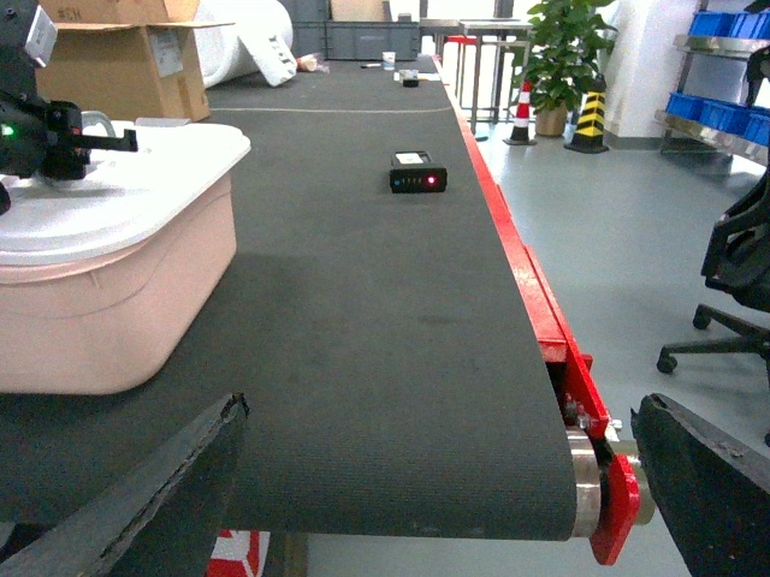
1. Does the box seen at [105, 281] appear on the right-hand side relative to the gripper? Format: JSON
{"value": false}
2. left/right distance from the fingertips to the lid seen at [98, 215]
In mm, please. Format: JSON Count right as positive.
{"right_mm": -214}
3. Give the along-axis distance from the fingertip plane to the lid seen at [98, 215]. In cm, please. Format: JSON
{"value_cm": 23.5}
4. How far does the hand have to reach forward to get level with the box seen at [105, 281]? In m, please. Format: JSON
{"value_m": 0.214}
